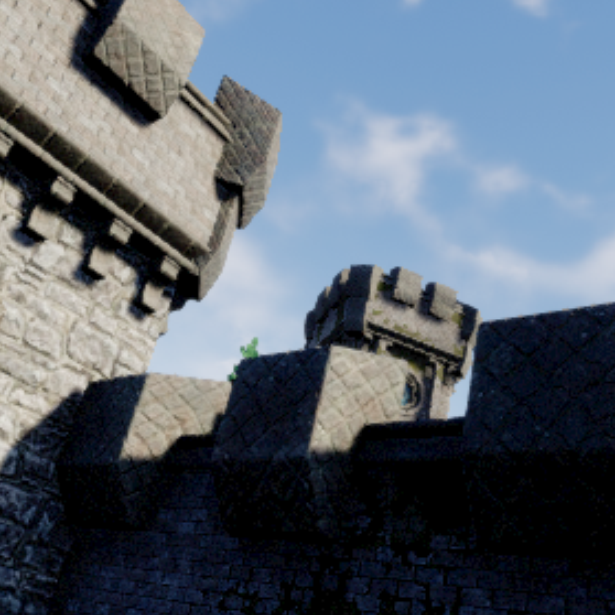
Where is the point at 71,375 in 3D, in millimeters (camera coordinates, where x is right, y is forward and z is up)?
(-3292, 9996, -979)

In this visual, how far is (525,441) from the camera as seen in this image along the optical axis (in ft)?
17.5

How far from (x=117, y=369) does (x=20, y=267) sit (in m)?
1.99

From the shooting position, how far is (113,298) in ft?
35.2

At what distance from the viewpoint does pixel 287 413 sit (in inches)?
282

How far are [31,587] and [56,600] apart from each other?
1.18 feet

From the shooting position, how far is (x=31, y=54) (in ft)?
32.1

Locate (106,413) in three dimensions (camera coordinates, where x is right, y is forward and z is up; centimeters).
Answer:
(-261, 926, -140)

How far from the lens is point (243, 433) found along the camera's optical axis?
24.3ft

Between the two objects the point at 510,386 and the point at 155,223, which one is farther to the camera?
the point at 155,223

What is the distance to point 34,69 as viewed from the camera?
9.79m

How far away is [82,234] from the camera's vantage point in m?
10.5

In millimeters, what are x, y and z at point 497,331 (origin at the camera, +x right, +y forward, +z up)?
(1652, 6060, -221)

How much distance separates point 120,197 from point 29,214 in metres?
1.33

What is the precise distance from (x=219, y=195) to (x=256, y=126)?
152 centimetres

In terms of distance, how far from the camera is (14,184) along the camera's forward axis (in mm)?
9828

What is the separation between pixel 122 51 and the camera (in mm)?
10490

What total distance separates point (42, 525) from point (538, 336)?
22.9 ft

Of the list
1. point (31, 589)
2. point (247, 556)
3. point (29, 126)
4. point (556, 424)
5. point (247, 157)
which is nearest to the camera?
point (556, 424)

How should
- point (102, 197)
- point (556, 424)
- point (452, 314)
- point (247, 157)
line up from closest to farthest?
point (556, 424) < point (102, 197) < point (247, 157) < point (452, 314)

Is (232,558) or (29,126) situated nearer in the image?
(232,558)

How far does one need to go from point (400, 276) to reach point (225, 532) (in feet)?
96.7

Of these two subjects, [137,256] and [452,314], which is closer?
[137,256]
